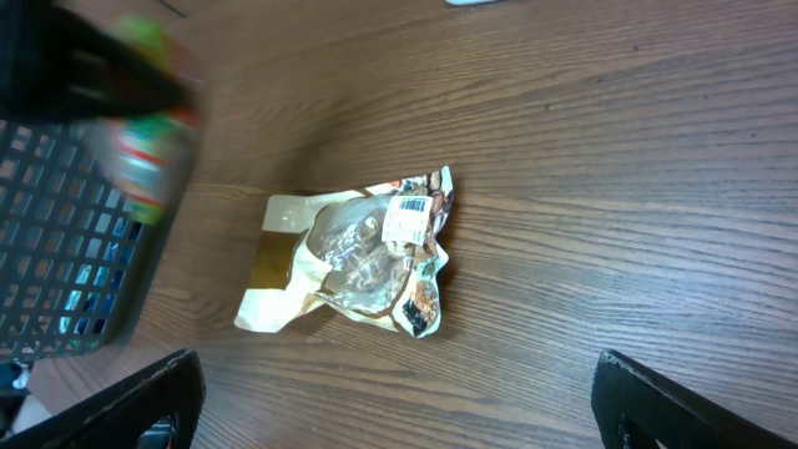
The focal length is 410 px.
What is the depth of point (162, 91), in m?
0.278
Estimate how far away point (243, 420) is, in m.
0.440
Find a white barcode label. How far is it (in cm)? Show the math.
Pixel: (405, 223)
Endpoints: (387, 215), (428, 221)
Apparent size = √((428 − 387)² + (221 − 215)²) = 41 px
True size ≈ 3.9 cm
Distance = focal length × true size ÷ apparent size = 410 × 3.9 ÷ 41 = 39.0 cm
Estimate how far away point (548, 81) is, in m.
0.359
